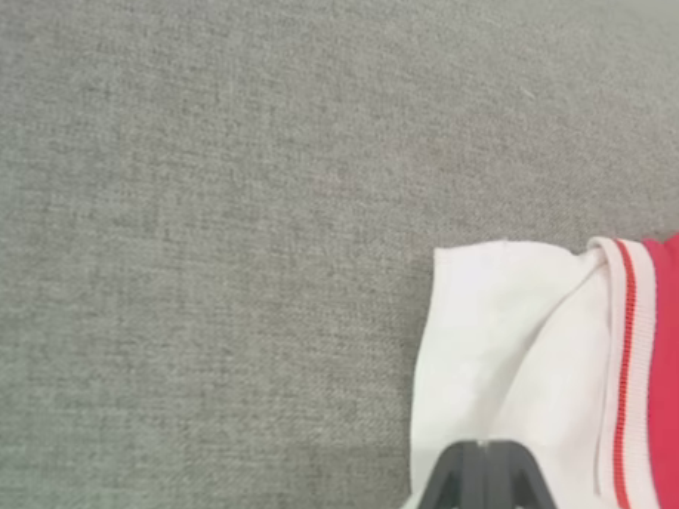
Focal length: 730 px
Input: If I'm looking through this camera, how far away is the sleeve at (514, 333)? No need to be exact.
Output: I'd estimate 16 centimeters.
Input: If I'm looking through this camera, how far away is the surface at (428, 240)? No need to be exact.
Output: I'd estimate 18 centimeters.
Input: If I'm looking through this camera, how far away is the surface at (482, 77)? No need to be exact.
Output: I'd estimate 23 centimeters.
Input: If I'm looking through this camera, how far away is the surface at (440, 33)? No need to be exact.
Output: I'd estimate 23 centimeters.
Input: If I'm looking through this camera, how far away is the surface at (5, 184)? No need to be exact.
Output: I'd estimate 16 centimeters.
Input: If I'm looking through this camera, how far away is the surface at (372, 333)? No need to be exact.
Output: I'd estimate 16 centimeters.
